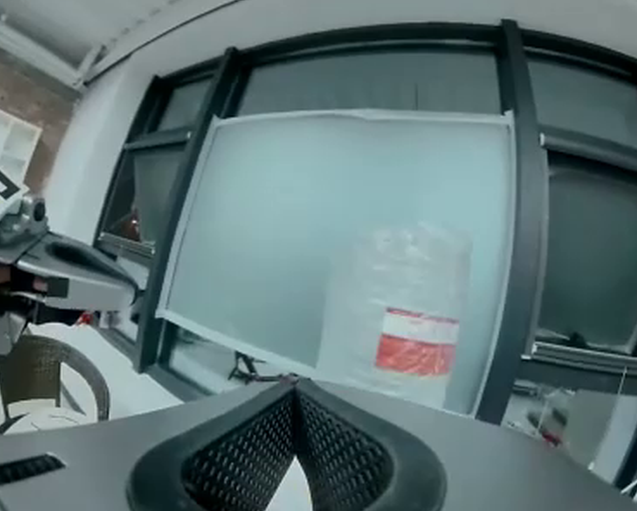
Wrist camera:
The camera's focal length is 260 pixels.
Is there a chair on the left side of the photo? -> Yes, a chair with a curved back is at the left.
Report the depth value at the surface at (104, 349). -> Around 137.1cm.
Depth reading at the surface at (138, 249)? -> About 144.6cm from the camera.
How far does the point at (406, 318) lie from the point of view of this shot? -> Approximately 40.1cm.
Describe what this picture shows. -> A dark gripper with textured black fingertips is in the foreground, facing a clear plastic package with a red and white label in front of a pale panel and dark-framed windows, with part of another robotic device and a chair on the left.
